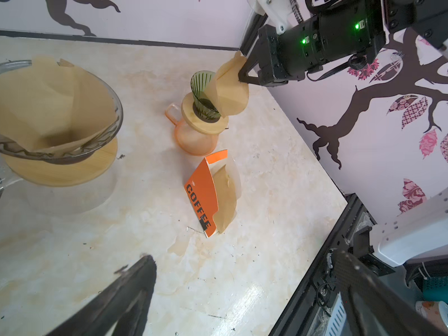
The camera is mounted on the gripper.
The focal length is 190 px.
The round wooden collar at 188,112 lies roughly 0.32m from the fingertips.
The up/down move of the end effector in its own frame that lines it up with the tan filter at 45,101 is 0.05m up.
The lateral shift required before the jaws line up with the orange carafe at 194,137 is 0.11m to the left.
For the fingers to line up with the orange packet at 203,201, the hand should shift 0.08m to the left.
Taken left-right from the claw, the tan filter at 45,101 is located 0.21m to the left.
